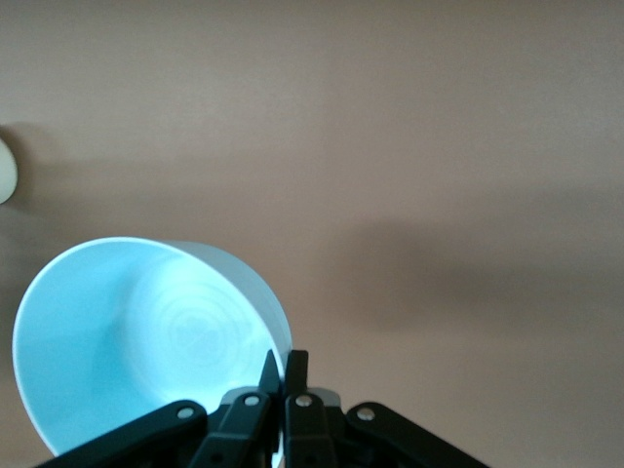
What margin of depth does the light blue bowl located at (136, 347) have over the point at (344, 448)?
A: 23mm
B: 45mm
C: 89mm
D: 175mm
C

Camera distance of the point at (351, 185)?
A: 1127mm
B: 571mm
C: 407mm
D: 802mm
C

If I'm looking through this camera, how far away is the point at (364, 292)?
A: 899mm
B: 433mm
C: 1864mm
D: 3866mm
B

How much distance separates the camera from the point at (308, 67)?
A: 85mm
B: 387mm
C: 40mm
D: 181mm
B

